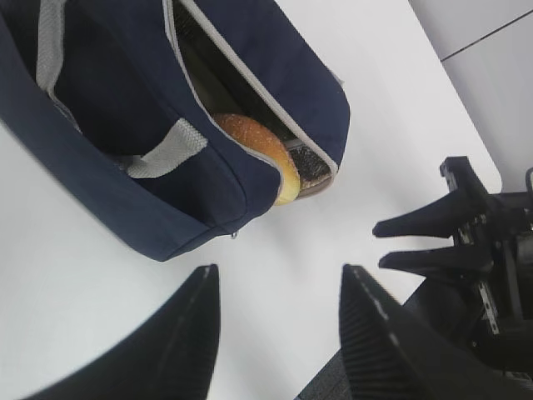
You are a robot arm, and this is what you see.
What's the forward offset of the bag @ <134, 75> from the fingertips along the tool axis, in m?
0.146 m
Along the approach direction, how far must the gripper still advance to reach the grey strap @ <184, 142>, in m?
0.134 m
is the gripper right of the grey strap @ <184, 142>
Yes
Does the bag @ <134, 75> appear on the right-hand side relative to the gripper?
No
For the tool to point directly at the bag @ <134, 75>, does it move up or down in the camera picture?
Up
